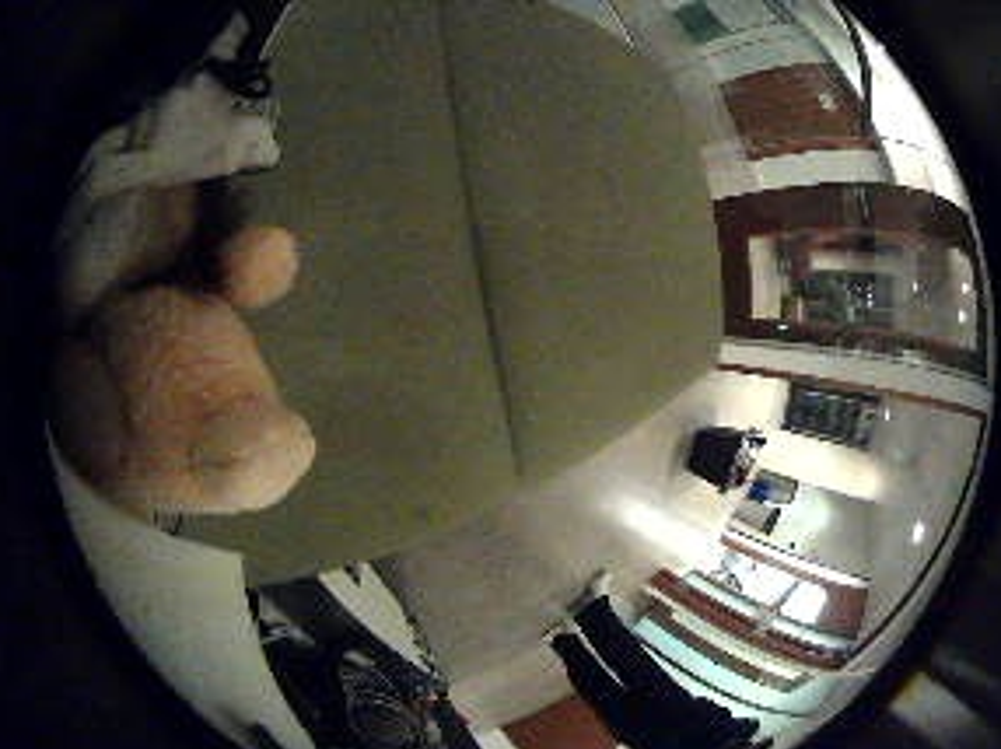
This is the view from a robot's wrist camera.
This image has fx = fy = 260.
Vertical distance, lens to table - 208 mm
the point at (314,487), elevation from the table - 0 mm
